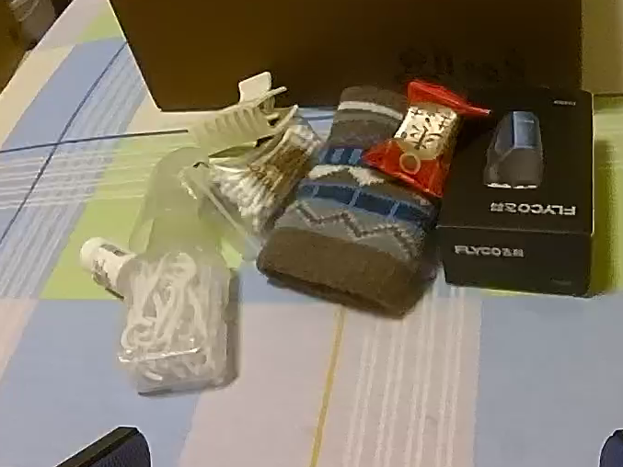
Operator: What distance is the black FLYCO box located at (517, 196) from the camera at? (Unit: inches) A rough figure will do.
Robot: 14 in from the camera.
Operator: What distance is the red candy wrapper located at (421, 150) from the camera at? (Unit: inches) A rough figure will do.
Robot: 15 in from the camera.
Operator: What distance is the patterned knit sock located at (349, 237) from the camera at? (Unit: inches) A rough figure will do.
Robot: 15 in from the camera.
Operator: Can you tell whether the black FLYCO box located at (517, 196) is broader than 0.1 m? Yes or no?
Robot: No.
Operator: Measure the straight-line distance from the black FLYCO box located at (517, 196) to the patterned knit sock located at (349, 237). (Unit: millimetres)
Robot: About 93 mm.
